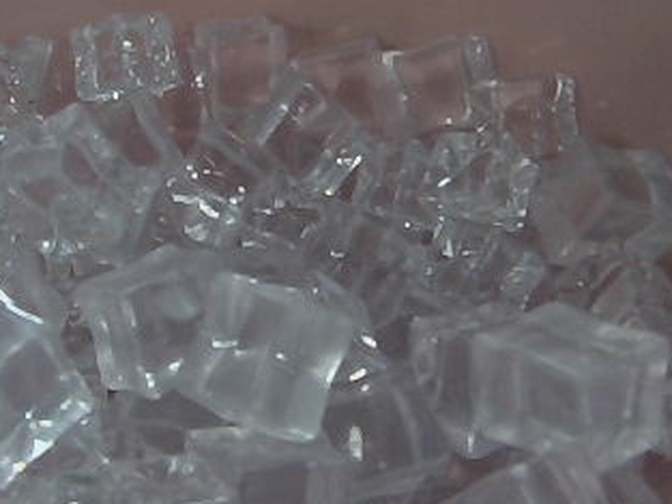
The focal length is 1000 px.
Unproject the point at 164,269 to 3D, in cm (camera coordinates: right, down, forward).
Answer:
(-3.3, 0.3, 18.8)

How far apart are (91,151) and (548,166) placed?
10.0 centimetres

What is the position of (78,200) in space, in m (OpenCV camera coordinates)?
(-0.053, -0.011, 0.202)

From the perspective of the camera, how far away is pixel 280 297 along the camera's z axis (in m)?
0.181

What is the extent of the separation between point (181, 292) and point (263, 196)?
5.5 cm

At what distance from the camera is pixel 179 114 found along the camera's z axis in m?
0.246

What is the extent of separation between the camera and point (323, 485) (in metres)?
0.168

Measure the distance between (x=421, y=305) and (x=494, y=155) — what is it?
0.039 meters

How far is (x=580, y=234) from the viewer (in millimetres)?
215

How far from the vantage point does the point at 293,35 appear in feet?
0.858

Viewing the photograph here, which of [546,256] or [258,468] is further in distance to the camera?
[546,256]

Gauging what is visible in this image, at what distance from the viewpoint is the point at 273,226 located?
0.753 ft

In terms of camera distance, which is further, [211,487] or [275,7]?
[275,7]

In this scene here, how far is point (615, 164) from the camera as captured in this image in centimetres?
21.9

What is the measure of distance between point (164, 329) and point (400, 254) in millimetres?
62

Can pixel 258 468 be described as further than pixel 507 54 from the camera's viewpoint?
No

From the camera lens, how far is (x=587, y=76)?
0.237m

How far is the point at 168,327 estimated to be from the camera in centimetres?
18.1

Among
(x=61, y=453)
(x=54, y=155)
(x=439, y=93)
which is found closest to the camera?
(x=61, y=453)

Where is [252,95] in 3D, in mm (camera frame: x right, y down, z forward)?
(-21, -40, 252)

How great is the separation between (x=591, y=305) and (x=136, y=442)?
0.092m

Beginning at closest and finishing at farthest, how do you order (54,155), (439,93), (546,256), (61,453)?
(61,453) → (54,155) → (546,256) → (439,93)

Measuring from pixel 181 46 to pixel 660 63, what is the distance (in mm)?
114
